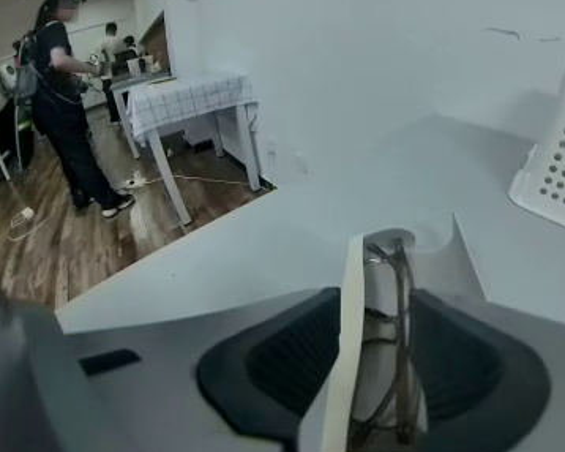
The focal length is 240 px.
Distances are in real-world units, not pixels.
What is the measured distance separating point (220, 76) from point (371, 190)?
120.7 cm

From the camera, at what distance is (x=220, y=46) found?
4.215 ft

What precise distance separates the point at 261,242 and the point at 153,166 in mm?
2153

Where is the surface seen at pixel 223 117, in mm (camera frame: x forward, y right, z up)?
(1608, -440, 715)

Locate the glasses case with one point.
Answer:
(346, 386)

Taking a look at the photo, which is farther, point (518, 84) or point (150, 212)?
point (150, 212)

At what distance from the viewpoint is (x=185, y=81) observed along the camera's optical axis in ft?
3.788

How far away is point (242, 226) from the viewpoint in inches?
10.68

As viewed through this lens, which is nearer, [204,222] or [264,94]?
[264,94]

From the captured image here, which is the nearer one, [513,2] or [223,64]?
[513,2]

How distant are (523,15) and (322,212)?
54.7 cm

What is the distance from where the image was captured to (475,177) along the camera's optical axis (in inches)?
10.54

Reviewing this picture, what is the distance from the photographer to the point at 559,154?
135 mm

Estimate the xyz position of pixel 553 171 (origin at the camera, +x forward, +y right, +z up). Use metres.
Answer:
(0.149, 0.294, 0.047)

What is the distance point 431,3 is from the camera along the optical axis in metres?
0.322

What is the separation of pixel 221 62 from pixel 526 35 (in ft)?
5.175

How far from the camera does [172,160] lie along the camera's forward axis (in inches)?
80.90

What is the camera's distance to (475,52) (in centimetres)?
30.8
